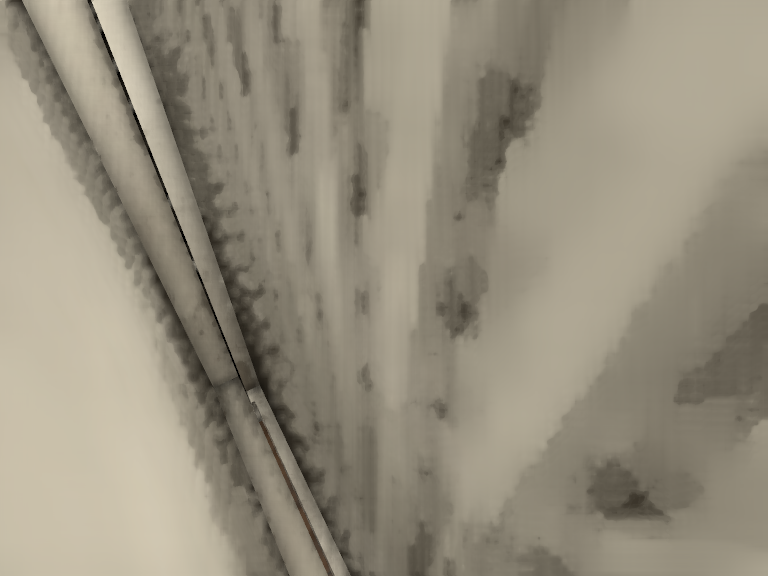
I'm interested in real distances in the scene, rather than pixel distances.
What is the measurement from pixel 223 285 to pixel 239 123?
2.500 feet

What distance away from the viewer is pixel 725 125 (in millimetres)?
62

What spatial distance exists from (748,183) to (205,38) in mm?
326

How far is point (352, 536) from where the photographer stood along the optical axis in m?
0.686

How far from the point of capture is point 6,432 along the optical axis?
115 millimetres

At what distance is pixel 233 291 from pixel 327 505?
0.433 m

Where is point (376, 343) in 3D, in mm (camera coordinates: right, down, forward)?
(-4, 27, 232)

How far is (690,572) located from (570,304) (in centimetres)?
6.2

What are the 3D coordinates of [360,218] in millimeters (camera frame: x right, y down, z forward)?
(-9, -28, 188)

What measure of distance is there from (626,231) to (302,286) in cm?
27.0

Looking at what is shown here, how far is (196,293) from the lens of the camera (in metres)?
1.183

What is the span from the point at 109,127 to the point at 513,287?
922 millimetres

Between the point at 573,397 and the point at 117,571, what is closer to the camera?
the point at 573,397

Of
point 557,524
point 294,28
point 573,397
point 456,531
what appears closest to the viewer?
point 573,397

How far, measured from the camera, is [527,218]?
10.3 centimetres

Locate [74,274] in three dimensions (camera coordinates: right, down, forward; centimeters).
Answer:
(-17.0, -0.7, 25.9)

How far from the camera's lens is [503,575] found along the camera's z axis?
200 millimetres

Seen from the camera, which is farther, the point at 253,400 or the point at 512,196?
the point at 253,400

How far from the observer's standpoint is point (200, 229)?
89.8cm

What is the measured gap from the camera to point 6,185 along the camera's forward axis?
204 mm

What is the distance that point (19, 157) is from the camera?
0.249 m

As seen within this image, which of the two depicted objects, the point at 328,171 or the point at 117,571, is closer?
the point at 117,571

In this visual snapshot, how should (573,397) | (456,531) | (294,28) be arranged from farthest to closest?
(456,531) > (294,28) > (573,397)
